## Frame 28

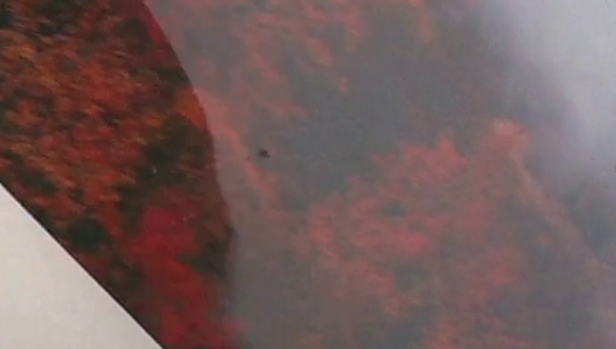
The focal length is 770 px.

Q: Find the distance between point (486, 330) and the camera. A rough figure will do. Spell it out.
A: Fourteen centimetres.
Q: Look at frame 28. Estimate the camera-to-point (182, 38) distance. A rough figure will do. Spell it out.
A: Twelve centimetres.
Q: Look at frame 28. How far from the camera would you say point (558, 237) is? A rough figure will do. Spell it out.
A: Fifteen centimetres.
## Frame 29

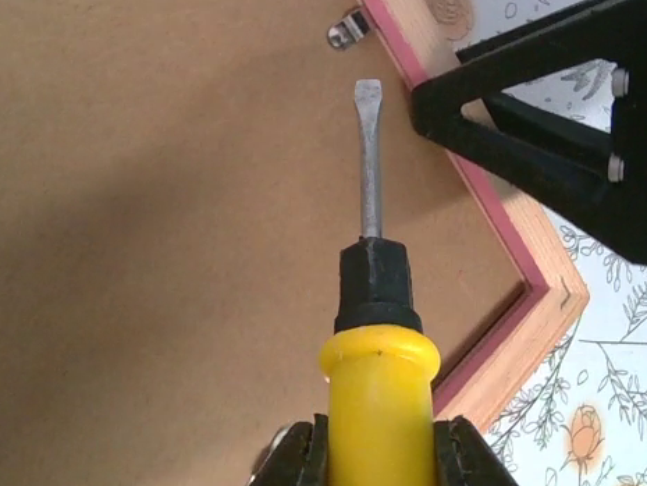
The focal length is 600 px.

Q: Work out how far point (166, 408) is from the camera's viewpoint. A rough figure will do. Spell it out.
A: Fourteen centimetres.
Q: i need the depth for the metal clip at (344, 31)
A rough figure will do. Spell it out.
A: Eighteen centimetres.
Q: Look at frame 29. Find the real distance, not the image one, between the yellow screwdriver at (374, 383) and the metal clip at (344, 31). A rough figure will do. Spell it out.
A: Twelve centimetres.
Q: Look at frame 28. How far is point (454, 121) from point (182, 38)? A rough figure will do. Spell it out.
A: Five centimetres.
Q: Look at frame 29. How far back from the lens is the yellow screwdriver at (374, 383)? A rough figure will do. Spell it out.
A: Nine centimetres.
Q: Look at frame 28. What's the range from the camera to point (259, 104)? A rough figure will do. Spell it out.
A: Thirteen centimetres.
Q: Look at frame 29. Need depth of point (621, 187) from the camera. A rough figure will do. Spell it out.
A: Fourteen centimetres.
